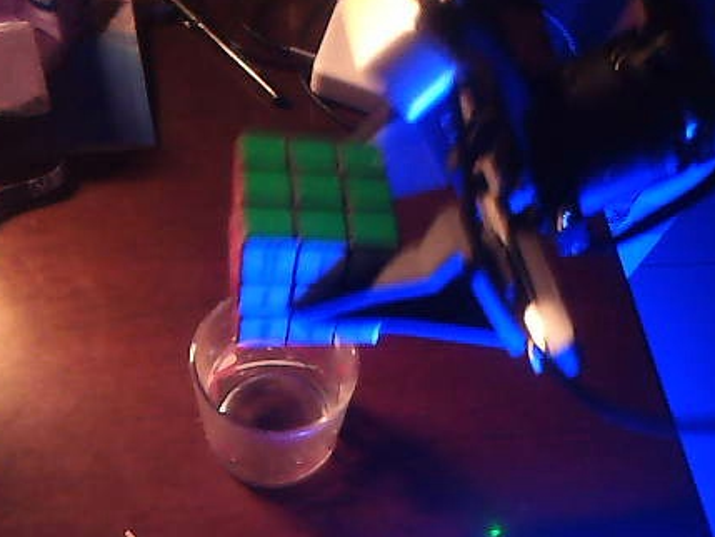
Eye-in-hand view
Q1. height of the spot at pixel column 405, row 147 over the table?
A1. 18.3 cm

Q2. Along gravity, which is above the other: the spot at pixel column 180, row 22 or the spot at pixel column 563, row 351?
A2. The spot at pixel column 563, row 351

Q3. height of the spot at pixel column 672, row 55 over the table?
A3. 25.6 cm

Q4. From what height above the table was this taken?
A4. 42.1 cm

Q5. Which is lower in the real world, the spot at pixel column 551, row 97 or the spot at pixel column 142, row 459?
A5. The spot at pixel column 142, row 459

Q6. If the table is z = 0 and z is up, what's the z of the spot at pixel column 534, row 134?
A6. 22.9 cm

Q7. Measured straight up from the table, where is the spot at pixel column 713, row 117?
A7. 24.8 cm

